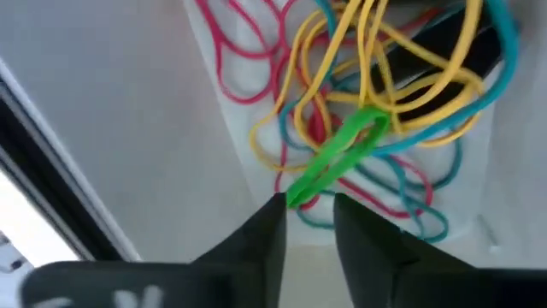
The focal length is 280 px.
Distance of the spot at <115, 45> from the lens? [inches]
3.5
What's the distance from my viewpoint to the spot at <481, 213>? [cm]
14.1
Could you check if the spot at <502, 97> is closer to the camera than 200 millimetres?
yes
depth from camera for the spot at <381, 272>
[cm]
6.4
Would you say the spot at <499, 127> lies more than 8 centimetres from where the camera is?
yes
